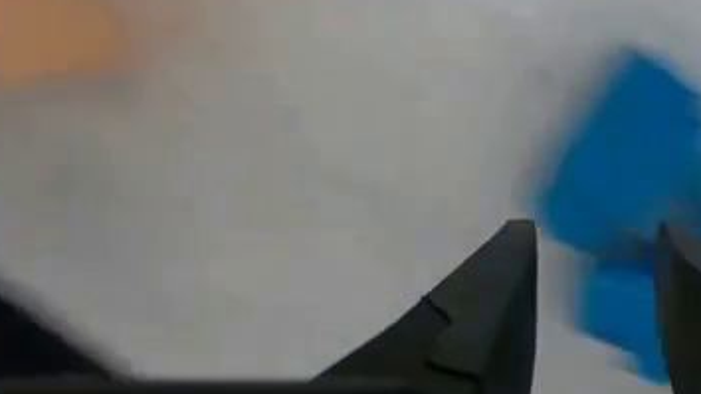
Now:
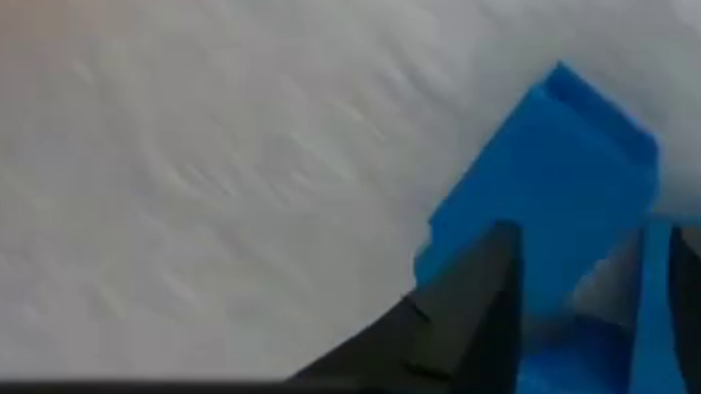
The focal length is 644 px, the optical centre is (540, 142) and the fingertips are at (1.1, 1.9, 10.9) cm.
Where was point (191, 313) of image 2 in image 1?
[339, 261]
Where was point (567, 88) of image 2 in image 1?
[644, 72]
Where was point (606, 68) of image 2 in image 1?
[668, 44]
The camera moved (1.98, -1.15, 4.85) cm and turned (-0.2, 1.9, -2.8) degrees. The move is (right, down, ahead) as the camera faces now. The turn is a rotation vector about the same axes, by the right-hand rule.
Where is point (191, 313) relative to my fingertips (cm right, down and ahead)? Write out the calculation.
In image 1: (339, 261)
Lens distortion: small
Corrected for the turn = (339, 261) rotated by (0.2, -1.9, 2.8) degrees = (310, 249)
Parallax in x = 310 - 191 = 119 px
Pixels from centre = 310 - 540 = -230 px
Depth = (focal length · move right - pixels from centre · move ahead) / parallax = (644 · 1.98 - (-230) · 4.85) / 119 = (1275.12 - (-1115.5)) / 119 = 2390.62 / 119 = 20.1 cm
Right of the camera ≈ -11.0 cm
Down from the camera ≈ 5.4 cm
From the fingertips = (right, down, depth) - fingertips = (-11.0, 5.4, 20.1) - (1.1, 1.9, 10.9) = (-12.1, 3.5, 9.2) cm
Would closing now pinch that exact spot? no
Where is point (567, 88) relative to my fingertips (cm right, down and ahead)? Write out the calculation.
In image 1: (644, 72)
Lens distortion: small
Corrected for the turn = (644, 72) rotated by (0.2, -1.9, 2.8) degrees = (626, 75)
Parallax in x = 626 - 567 = 59 px
Pixels from centre = 626 - 540 = 86 px
Depth = (focal length · move right - pixels from centre · move ahead) / parallax = (644 · 1.98 - 86 · 4.85) / 59 = (1275.12 - 417.1) / 59 = 858.02 / 59 = 14.5 cm
Right of the camera = (x - centre x) · depth / focal length = (567 - 540) · 14.5 / 644 = 0.6 cm
Down from the camera = (y - centre y) · depth / focal length = (88 - 142) · 14.5 / 644 = -1.2 cm
From the fingertips = (right, down, depth) - fingertips = (0.6, -1.2, 14.5) - (1.1, 1.9, 10.9) = (-0.5, -3.1, 3.6) cm
Would closing now pinch that exact spot? no
